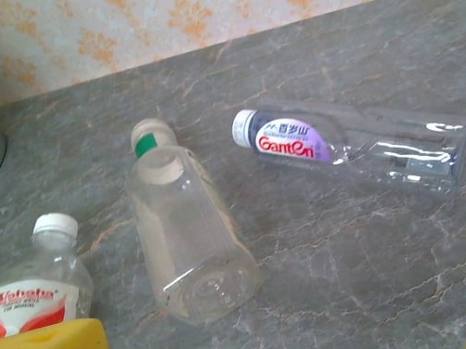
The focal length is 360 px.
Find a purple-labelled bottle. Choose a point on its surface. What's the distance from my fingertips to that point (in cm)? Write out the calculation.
Where the fingertips would meet: pixel (286, 336), depth ≈ 9.3 cm
Purple-labelled bottle: pixel (407, 151), depth ≈ 23.8 cm
Ahead = object depth − fingertip depth = 23.8 − 9.3 = 14.5 cm
Right of the fingertips ≈ 8.0 cm
Down from the fingertips ≈ -6.7 cm
Total distance = √(ahead² + right² + down²) = √(14.5² + 8.0² + (-6.7)²) = 17.9 cm
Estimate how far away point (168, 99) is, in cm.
43.2
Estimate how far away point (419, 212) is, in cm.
25.8
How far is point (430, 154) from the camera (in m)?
0.23
